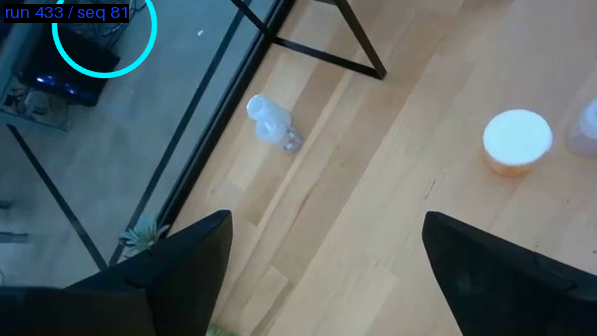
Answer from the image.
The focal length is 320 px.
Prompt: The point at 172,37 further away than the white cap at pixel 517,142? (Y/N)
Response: Y.

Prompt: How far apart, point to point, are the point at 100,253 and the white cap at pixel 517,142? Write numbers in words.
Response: Two hundred forty-two centimetres.

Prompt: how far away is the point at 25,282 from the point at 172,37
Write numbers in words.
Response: Two hundred twenty-five centimetres.

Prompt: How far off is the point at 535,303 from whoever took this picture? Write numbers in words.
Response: Six centimetres.

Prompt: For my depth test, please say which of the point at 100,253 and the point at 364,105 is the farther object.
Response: The point at 100,253.

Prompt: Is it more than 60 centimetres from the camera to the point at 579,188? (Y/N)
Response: N.

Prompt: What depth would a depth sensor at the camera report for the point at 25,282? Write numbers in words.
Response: Two hundred fifty centimetres.

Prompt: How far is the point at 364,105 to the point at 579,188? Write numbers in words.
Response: Twenty-three centimetres.

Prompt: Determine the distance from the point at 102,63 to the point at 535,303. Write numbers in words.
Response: Three hundred eight centimetres.

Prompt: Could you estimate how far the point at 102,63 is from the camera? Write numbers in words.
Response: Two hundred fifty-four centimetres.

